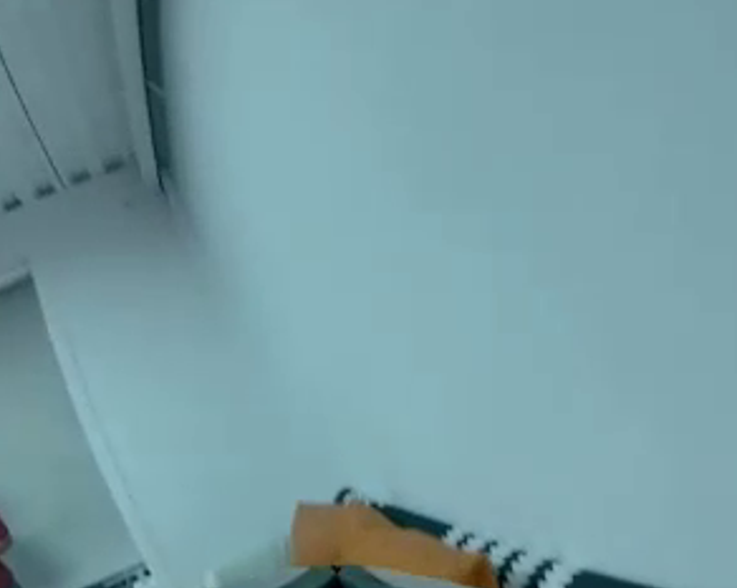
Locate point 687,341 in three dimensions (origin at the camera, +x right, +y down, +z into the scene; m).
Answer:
(0.281, 0.029, 0.282)

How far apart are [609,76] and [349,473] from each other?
126.3 cm

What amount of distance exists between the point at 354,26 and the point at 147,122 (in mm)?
1855

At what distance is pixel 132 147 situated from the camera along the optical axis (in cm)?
217.8

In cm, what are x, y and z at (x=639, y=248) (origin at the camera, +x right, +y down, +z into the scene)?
(23.8, -4.8, 30.5)

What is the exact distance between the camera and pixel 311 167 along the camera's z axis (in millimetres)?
768

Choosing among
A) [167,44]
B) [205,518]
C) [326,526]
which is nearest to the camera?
[326,526]

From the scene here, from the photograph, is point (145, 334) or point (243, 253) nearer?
point (243, 253)

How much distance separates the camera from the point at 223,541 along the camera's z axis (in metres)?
1.835

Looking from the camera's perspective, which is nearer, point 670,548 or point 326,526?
point 670,548

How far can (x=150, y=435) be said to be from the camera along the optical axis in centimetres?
190.5

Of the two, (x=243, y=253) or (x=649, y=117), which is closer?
(x=649, y=117)

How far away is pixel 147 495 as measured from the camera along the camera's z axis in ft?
5.842

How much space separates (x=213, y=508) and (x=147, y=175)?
214.3cm

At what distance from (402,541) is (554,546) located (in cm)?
26.0

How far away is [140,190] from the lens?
2308 millimetres

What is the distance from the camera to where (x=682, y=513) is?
0.296 meters

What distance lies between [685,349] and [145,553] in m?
2.534

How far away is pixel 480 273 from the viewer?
1.588 feet

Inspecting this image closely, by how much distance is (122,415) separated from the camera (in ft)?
6.182

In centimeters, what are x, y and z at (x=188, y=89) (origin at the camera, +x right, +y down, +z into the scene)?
(-67.9, -82.4, 135.4)

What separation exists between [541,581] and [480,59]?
67.0 centimetres

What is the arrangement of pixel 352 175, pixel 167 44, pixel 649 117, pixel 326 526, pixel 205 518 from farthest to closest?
1. pixel 205 518
2. pixel 167 44
3. pixel 326 526
4. pixel 352 175
5. pixel 649 117
